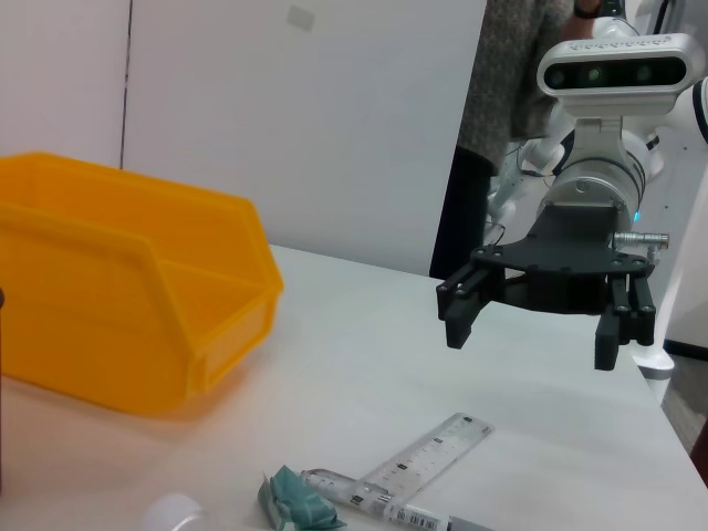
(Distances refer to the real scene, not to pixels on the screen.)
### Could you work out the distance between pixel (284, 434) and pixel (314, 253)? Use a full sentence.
The direct distance between pixel (284, 434) and pixel (314, 253) works out to 0.395 metres.

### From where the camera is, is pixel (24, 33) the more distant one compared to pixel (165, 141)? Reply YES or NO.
NO

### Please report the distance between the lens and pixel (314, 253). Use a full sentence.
In this image, the depth of pixel (314, 253) is roughly 0.804 metres.

